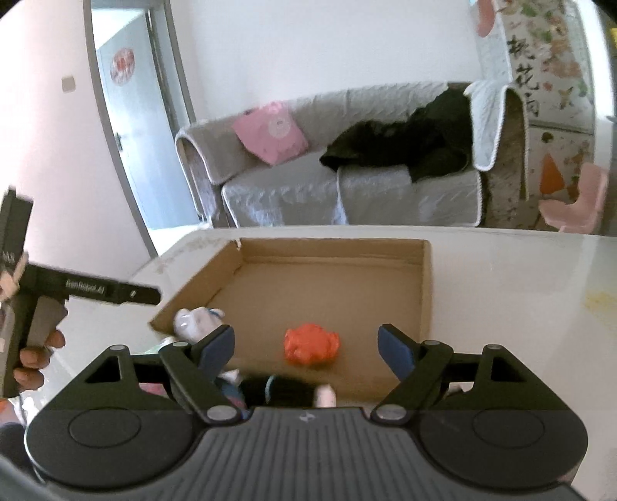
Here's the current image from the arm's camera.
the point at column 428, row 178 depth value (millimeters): 985
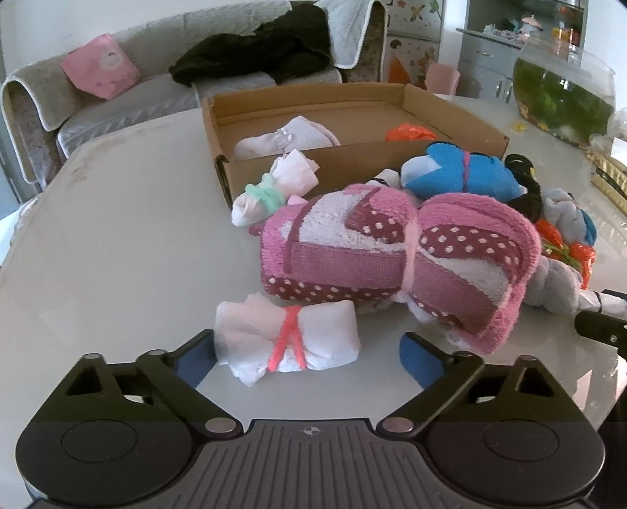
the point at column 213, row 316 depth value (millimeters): 169
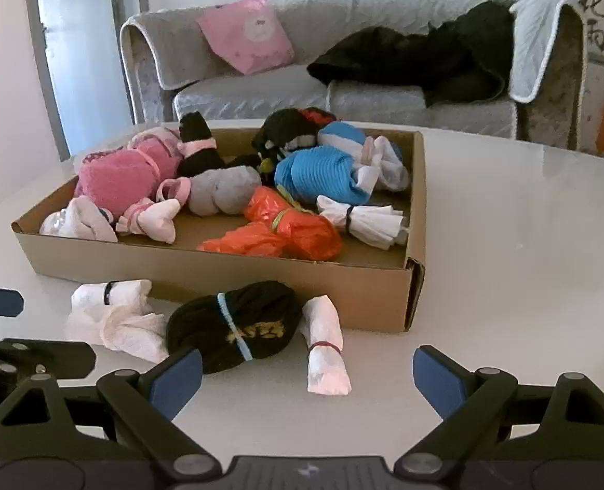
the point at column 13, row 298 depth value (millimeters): 208
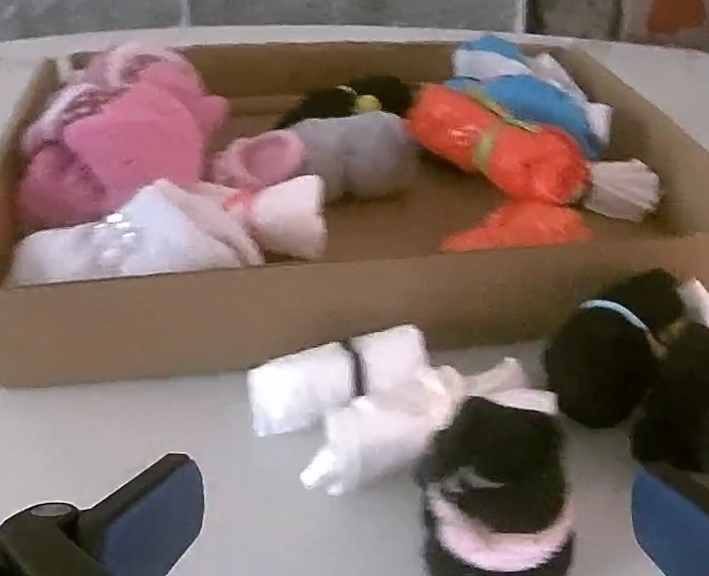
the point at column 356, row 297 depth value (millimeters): 250
